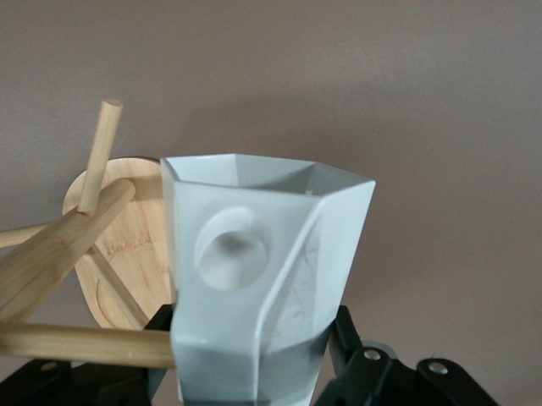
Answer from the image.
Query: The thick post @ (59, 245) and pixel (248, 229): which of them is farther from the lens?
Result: the thick post @ (59, 245)
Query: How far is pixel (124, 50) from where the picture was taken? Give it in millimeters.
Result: about 308 mm
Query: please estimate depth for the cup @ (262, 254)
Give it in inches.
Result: about 5.1 in
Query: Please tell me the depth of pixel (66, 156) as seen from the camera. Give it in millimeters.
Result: about 318 mm
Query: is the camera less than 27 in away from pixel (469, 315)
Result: yes
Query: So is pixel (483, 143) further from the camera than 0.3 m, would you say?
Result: yes
